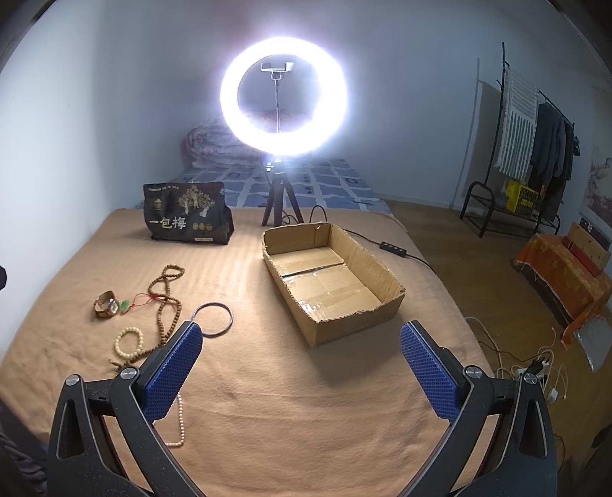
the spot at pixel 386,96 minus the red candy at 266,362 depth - No red candy visible.
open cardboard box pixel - 332,283
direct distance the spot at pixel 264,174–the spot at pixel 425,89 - 58.1in.
